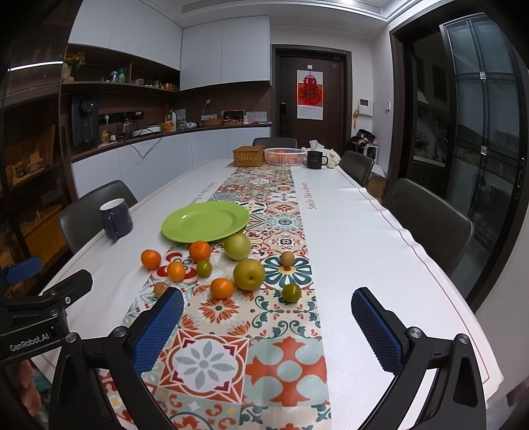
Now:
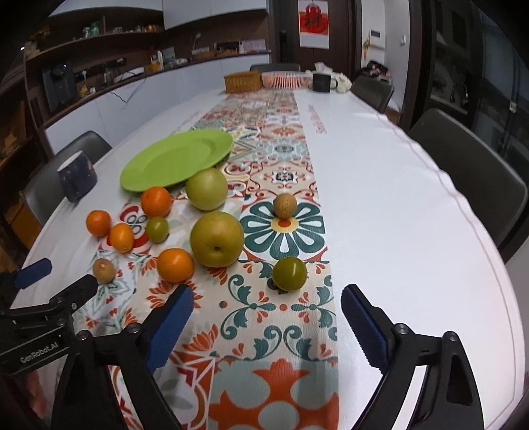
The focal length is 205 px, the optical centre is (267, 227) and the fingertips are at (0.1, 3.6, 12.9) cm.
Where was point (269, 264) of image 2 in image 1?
[279, 290]
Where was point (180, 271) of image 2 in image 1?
[226, 291]
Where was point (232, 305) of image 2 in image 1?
[258, 311]
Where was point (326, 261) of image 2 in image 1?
[312, 289]
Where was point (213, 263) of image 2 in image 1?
[248, 287]
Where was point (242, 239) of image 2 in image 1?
[263, 276]
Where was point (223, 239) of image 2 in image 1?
[255, 273]
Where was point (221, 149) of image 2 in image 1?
[241, 220]
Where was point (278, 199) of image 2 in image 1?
[282, 255]
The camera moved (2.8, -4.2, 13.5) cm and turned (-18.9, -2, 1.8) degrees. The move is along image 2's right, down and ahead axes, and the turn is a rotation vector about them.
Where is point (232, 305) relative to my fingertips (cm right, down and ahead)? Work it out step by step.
Same point in image 1: (258, 311)
Lens distortion: small
Without the rotation = (258, 311) rotated by (18.9, 2, -1.8) degrees = (267, 239)
Disparity in y = 239 - 305 = -66 px
Pixels from centre = 239 - 227 = 12 px
Depth = (focal length * move down - pixels from centre * move ahead) / disparity = (205 * (-4.2) - 12 * 13.5) / (-66) = (-861 - 162) / (-66) = -1023 / (-66) = 15.5 cm
Right of the camera ≈ -2.8 cm
Down from the camera ≈ 6.3 cm
From the fingertips = (right, down, depth) - fingertips = (-2.8, 6.3, 15.5) - (0.1, 3.6, 12.9) = (-2.9, 2.7, 2.6) cm
Between the fingers? no
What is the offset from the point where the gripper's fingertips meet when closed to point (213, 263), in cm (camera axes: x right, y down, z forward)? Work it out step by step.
Same point in image 1: (248, 287)
Lens distortion: small
Without the rotation = (248, 287) rotated by (18.9, 2, -1.8) degrees = (257, 218)
Disparity in y = 218 - 263 = -45 px
Pixels from centre = 218 - 227 = -9 px
Depth = (focal length * move down - pixels from centre * move ahead) / disparity = (205 * (-4.2) - (-9) * 13.5) / (-45) = (-861 - (-121.5)) / (-45) = -739.5 / (-45) = 16.4 cm
Right of the camera ≈ -4.5 cm
Down from the camera ≈ 3.0 cm
From the fingertips = (right, down, depth) - fingertips = (-4.5, 3.0, 16.4) - (0.1, 3.6, 12.9) = (-4.6, -0.6, 3.5) cm
Between the fingers? no
